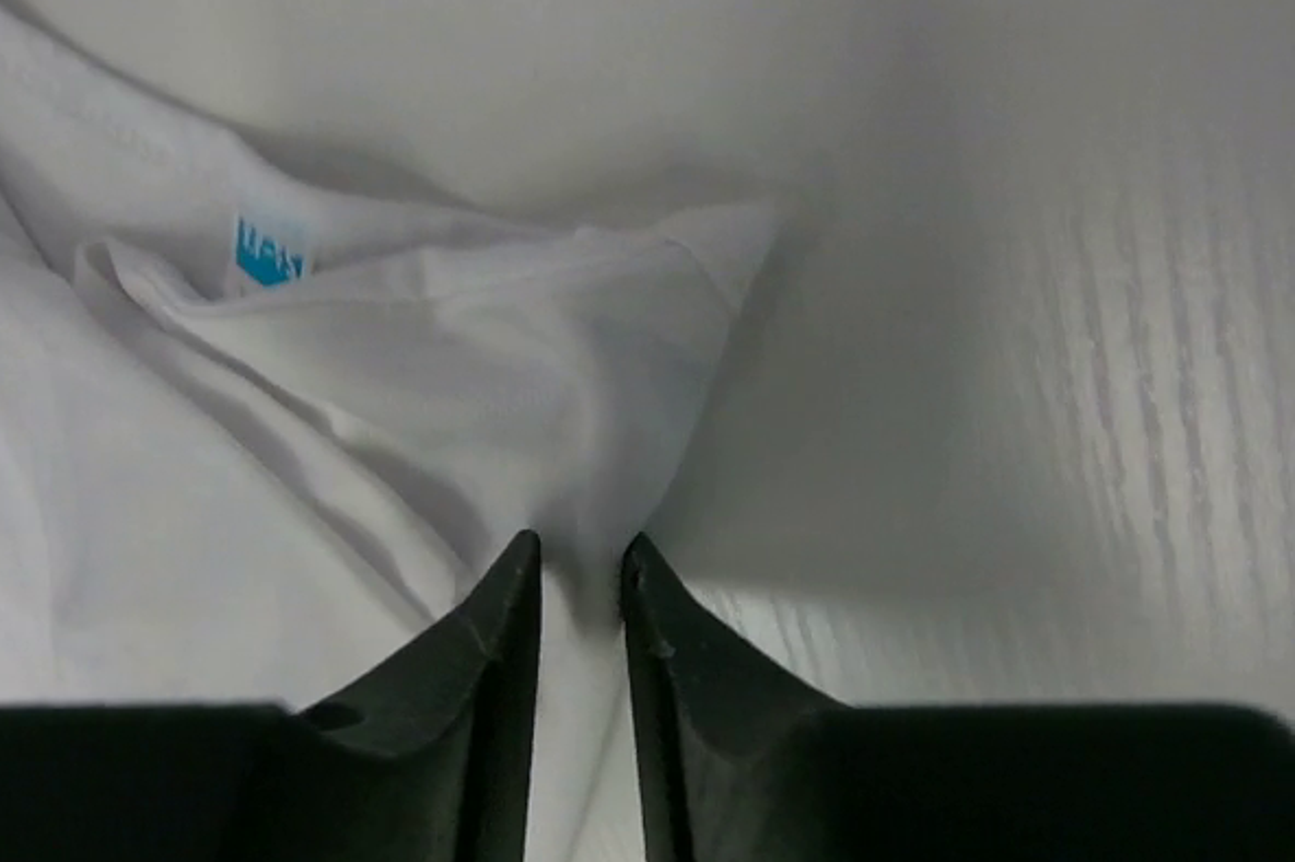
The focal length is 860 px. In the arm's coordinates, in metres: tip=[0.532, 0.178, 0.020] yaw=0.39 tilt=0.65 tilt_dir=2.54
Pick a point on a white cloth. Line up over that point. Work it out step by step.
White cloth: at (189, 482)
Going straight down, the gripper lands at: (579, 550)
Error right in the image ≈ -0.088 m
Error up in the image ≈ 0.001 m
Image right, in the arm's axes = (cos(yaw), sin(yaw)) = (cos(0.39), sin(0.39)) = (0.925, 0.380)
Image up, in the arm's axes = (-sin(yaw), cos(yaw)) = (-0.380, 0.925)
Move = error right × image right + error up × image up = -0.088 × (0.925, 0.380) + 0.001 × (-0.380, 0.925) = (-0.082, -0.033) m
Target = tip + move = (0.532, 0.178) + (-0.082, -0.033) = (0.450, 0.145) m
Distance to move = √((-0.082)² + (-0.033)²) = 0.088 m
Lined up before moving (within 0.02 m)? 0.088 ≥ 0.02, so no
